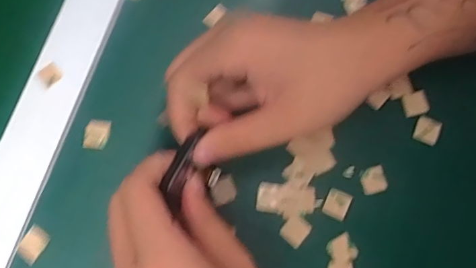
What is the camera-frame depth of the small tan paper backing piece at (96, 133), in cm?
33.9
